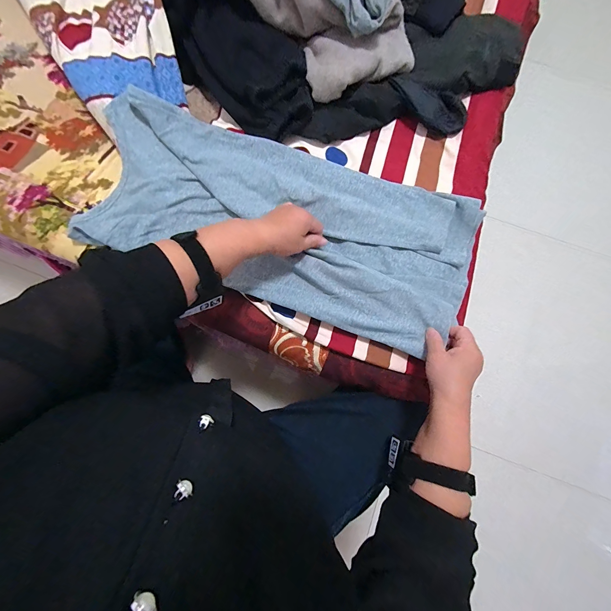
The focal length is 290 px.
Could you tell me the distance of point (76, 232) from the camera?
485 millimetres

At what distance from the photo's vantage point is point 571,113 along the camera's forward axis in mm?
1258

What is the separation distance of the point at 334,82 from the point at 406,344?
41.6 centimetres

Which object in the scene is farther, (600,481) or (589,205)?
(589,205)

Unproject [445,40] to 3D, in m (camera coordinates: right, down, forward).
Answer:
(0.251, -0.475, 0.521)

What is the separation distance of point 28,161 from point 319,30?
592mm

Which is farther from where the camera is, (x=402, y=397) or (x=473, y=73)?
(x=473, y=73)

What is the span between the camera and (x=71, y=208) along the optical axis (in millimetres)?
526

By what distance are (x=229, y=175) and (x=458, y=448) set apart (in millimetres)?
507

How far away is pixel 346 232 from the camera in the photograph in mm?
470

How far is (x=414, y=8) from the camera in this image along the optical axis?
51.6 cm

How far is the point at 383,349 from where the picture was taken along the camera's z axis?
0.448 metres

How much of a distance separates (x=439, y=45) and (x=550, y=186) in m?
1.121

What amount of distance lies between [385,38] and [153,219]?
497mm

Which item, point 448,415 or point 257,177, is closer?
point 448,415

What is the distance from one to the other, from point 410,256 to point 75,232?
0.553 m

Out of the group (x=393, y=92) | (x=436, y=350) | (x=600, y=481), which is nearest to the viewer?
(x=436, y=350)

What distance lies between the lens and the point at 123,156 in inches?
20.41

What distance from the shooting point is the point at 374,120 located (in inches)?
20.80

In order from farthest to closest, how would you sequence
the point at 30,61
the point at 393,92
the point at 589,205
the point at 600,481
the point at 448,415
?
the point at 589,205, the point at 600,481, the point at 30,61, the point at 393,92, the point at 448,415

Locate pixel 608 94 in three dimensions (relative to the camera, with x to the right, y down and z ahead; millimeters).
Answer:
(1307, -911, 1256)

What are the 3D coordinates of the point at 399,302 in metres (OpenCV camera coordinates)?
(0.140, -0.004, 0.432)

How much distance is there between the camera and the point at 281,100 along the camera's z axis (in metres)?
0.489
